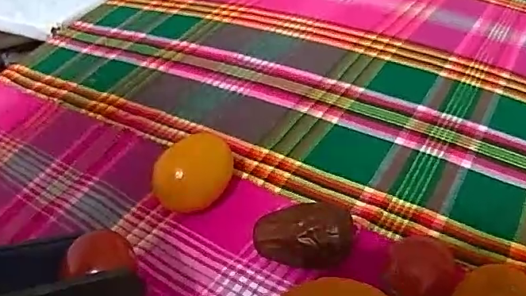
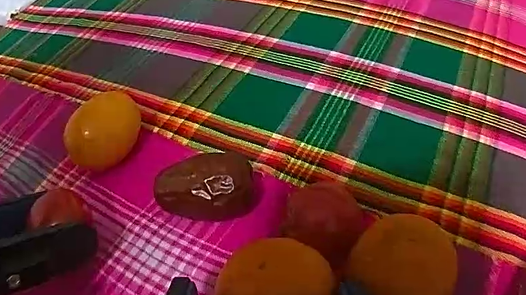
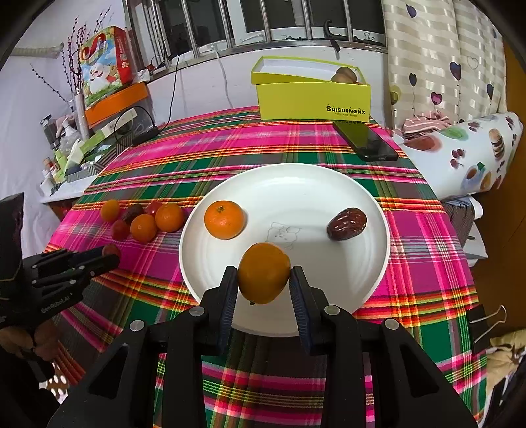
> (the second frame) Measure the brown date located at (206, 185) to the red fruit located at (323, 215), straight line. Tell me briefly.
~4.4 cm
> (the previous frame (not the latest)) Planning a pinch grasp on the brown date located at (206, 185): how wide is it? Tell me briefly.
Close to 2.6 cm.
